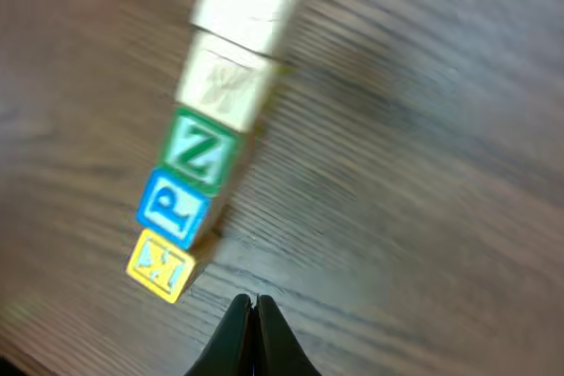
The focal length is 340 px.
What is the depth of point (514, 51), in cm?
12.3
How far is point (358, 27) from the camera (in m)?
0.137
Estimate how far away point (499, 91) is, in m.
0.128
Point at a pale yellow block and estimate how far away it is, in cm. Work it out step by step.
Pixel: (228, 79)
Edges: (210, 117), (240, 48)
Size in the image = sqrt((240 - 210)^2 + (117 - 48)^2) = 75 px
Actual size: about 2.8 cm
Depth = focal length * actual size / size in the image = 340 * 2.8 / 75 = 12.7 cm
